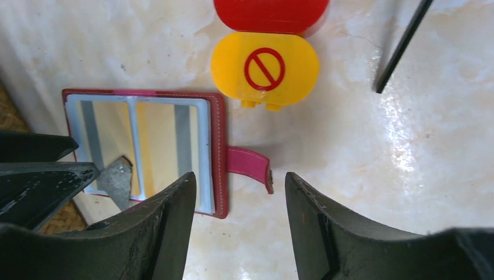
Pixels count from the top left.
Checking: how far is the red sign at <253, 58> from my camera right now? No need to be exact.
14 cm.
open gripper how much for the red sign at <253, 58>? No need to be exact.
The red sign at <253, 58>: about 2 cm.
